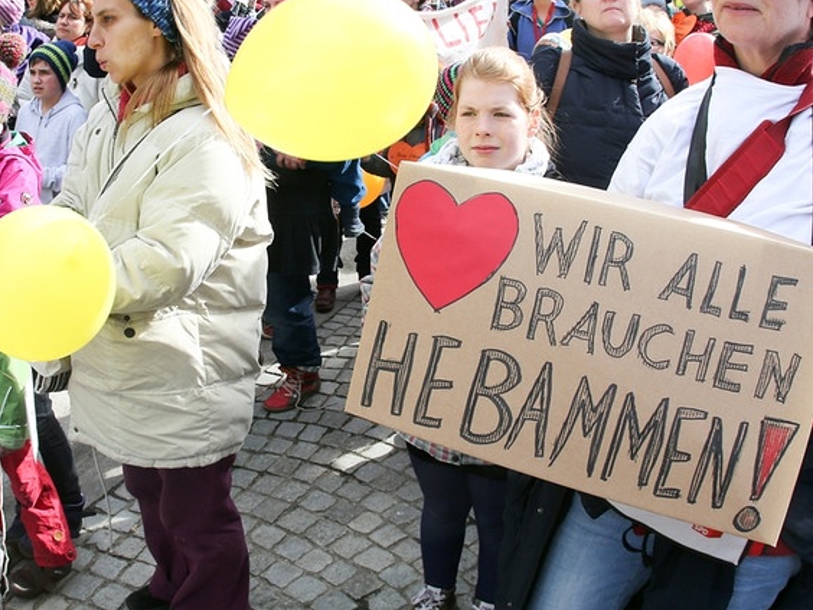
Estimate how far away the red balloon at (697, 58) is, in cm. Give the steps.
Edge pixels: (694, 33), (694, 85)
True span ≈ 23.3 cm
Span in pixels = 85 − 33 = 52 px
Focal length ≈ 930 px
Depth = focal length × true span ÷ span in pixels = 930 × 23.3 ÷ 52 = 416.7 cm
